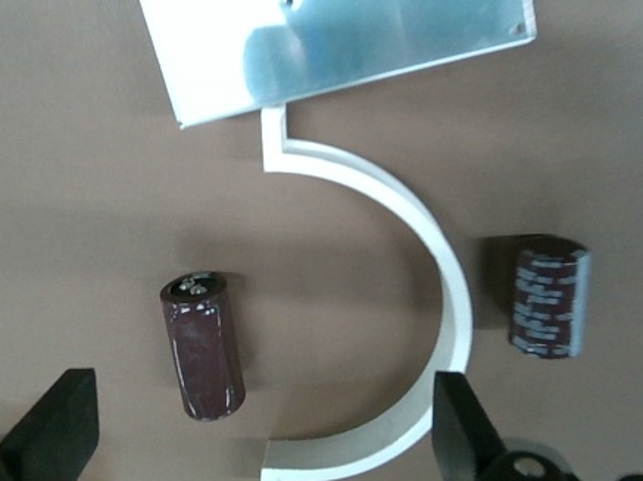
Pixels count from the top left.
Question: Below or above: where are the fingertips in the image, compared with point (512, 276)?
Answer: below

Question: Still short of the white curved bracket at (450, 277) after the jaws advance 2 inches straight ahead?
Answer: yes

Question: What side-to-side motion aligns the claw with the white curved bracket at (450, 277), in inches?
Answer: 2.9 inches right

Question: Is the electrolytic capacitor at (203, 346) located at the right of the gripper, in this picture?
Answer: no

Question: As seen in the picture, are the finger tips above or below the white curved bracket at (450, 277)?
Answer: below

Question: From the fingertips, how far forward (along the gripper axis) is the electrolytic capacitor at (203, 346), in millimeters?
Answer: approx. 85 millimeters

